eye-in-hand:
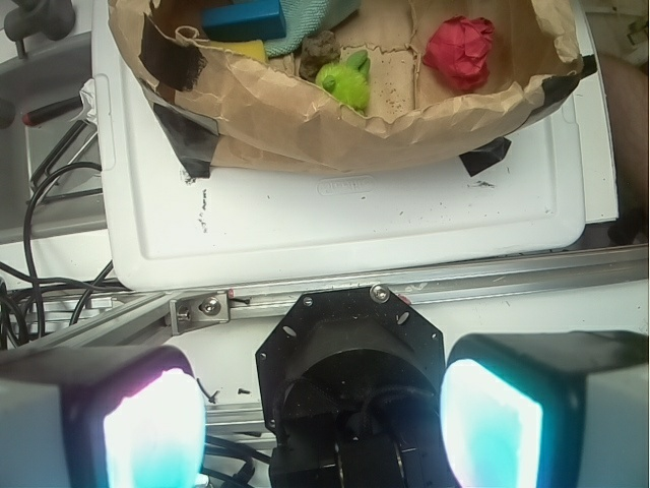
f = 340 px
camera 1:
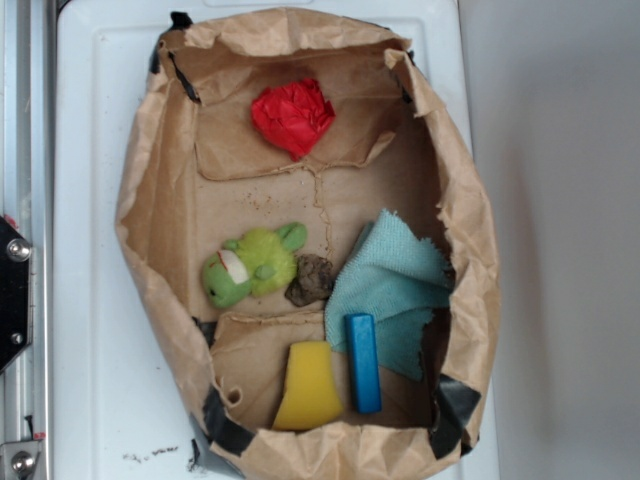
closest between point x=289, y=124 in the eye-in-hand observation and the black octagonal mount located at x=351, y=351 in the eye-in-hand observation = point x=289, y=124 in the eye-in-hand observation
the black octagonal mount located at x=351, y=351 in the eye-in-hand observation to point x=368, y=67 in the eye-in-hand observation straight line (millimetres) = 220
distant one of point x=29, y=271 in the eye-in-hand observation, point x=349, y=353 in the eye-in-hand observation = point x=29, y=271 in the eye-in-hand observation
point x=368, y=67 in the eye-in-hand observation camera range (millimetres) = 268
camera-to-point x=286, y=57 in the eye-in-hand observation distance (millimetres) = 281
